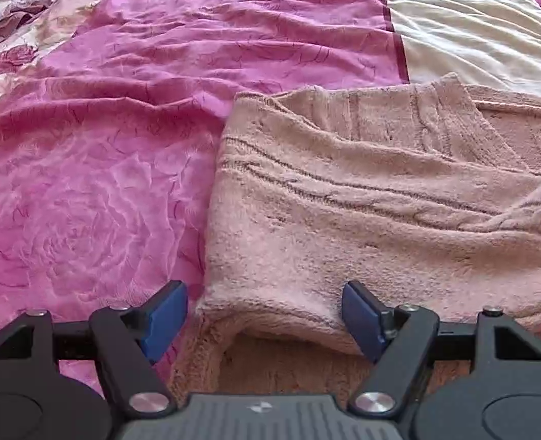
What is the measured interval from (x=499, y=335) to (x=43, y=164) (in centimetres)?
31.1

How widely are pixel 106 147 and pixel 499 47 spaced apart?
1.322 feet

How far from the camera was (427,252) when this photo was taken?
0.580 ft

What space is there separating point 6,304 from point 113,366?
0.537ft

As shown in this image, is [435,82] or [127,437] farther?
[435,82]

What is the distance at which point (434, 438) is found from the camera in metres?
0.05

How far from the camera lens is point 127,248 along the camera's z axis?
0.20 metres

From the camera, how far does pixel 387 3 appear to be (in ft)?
1.35

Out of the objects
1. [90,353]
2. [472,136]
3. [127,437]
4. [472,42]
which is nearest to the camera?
[127,437]

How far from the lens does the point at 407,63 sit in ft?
1.03

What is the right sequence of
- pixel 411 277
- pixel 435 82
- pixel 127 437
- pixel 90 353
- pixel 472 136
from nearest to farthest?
pixel 127 437 → pixel 90 353 → pixel 411 277 → pixel 472 136 → pixel 435 82

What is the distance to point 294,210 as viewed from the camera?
0.645ft

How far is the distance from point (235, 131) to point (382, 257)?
0.391ft

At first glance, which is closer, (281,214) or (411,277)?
(411,277)

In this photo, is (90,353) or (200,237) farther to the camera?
(200,237)

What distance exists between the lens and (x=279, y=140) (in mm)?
234

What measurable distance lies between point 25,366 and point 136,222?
158 millimetres

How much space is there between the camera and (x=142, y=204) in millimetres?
225

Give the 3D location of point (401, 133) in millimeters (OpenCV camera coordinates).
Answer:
(91, -59, 250)

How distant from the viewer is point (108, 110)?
0.29m

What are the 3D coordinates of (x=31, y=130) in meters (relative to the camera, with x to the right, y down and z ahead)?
(-0.221, -0.080, 0.296)

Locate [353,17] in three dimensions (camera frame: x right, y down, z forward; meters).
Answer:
(0.097, -0.232, 0.387)

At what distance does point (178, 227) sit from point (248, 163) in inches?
2.11
